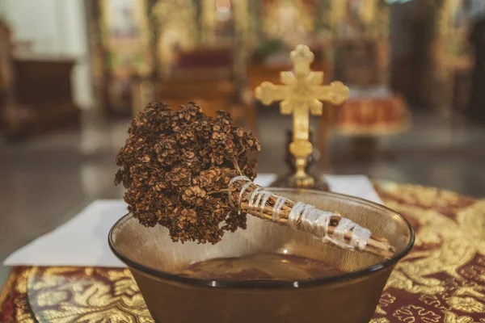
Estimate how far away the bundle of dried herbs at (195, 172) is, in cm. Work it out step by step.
Endpoints: (115, 173), (256, 172)
Real size ≈ 15.3 cm
Size in the image = sqrt((256 - 115)^2 + (173 - 172)^2) = 141 px
Focal length ≈ 440 px
Depth = focal length * real size / size in the image = 440 * 15.3 / 141 = 47.7 cm
